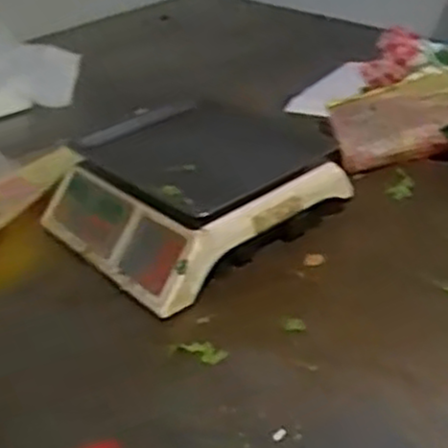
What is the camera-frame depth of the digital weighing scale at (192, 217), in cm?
111.2
